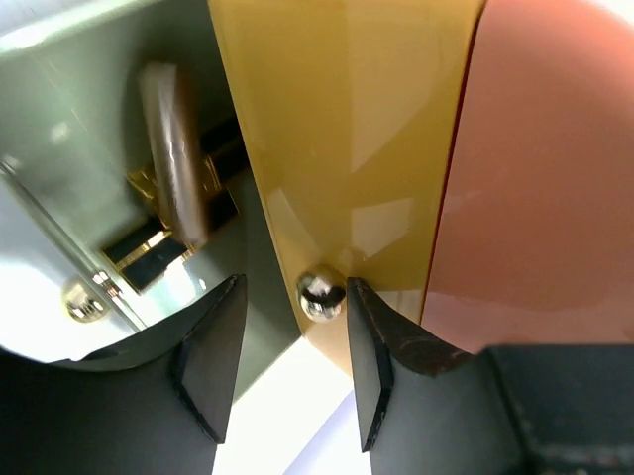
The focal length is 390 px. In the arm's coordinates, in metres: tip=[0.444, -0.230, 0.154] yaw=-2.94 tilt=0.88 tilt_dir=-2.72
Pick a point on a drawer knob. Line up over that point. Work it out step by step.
Drawer knob: pixel (321, 294)
Spot straight below the gripper: (175, 206)
Gap right in the image ≈ 0.004 m
Gap up in the image ≈ -0.003 m
Image right, in the arm's axes = (cos(yaw), sin(yaw)) = (cos(-2.94), sin(-2.94)) = (-0.980, -0.200)
Image up, in the arm's axes = (-sin(yaw), cos(yaw)) = (0.200, -0.980)
Move = gap right × image right + gap up × image up = 0.004 × (-0.980, -0.200) + (-0.003) × (0.200, -0.980) = (-0.005, 0.002) m
Goal = tip + move = (0.444, -0.230) + (-0.005, 0.002) = (0.439, -0.228) m
Distance to move = √((-0.005)² + 0.002²) = 0.005 m
Lined up already (within 0.02 m)? 0.005 < 0.02, so yes
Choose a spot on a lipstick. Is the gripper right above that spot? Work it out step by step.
Lipstick: pixel (176, 148)
Spot straight below the gripper: (175, 206)
Gap right in the image ≈ 0.007 m
Gap up in the image ≈ 0.028 m
Image right, in the arm's axes = (cos(yaw), sin(yaw)) = (cos(-2.94), sin(-2.94)) = (-0.980, -0.200)
Image up, in the arm's axes = (-sin(yaw), cos(yaw)) = (0.200, -0.980)
Move = gap right × image right + gap up × image up = 0.007 × (-0.980, -0.200) + 0.028 × (0.200, -0.980) = (-0.001, -0.029) m
Goal = tip + move = (0.444, -0.230) + (-0.001, -0.029) = (0.443, -0.259) m
Distance to move = √((-0.001)² + (-0.029)²) = 0.029 m
Lined up (within 0.02 m)? 0.029 ≥ 0.02, so no
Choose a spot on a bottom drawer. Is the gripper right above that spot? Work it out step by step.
Bottom drawer: pixel (59, 129)
Spot straight below the gripper: (175, 206)
Gap right in the image ≈ -0.021 m
Gap up in the image ≈ 0.033 m
Image right, in the arm's axes = (cos(yaw), sin(yaw)) = (cos(-2.94), sin(-2.94)) = (-0.980, -0.200)
Image up, in the arm's axes = (-sin(yaw), cos(yaw)) = (0.200, -0.980)
Move = gap right × image right + gap up × image up = -0.021 × (-0.980, -0.200) + 0.033 × (0.200, -0.980) = (0.027, -0.028) m
Goal = tip + move = (0.444, -0.230) + (0.027, -0.028) = (0.471, -0.258) m
Distance to move = √(0.027² + (-0.028)²) = 0.039 m
Lined up (within 0.02 m)? 0.039 ≥ 0.02, so no
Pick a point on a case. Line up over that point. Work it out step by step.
Case: pixel (149, 252)
Spot straight below the gripper: (175, 206)
Gap right in the image ≈ -0.017 m
Gap up in the image ≈ -0.026 m
Image right, in the arm's axes = (cos(yaw), sin(yaw)) = (cos(-2.94), sin(-2.94)) = (-0.980, -0.200)
Image up, in the arm's axes = (-sin(yaw), cos(yaw)) = (0.200, -0.980)
Move = gap right × image right + gap up × image up = -0.017 × (-0.980, -0.200) + (-0.026) × (0.200, -0.980) = (0.011, 0.029) m
Goal = tip + move = (0.444, -0.230) + (0.011, 0.029) = (0.455, -0.201) m
Distance to move = √(0.011² + 0.029²) = 0.031 m
Lined up already (within 0.02 m)? 0.031 ≥ 0.02, so no
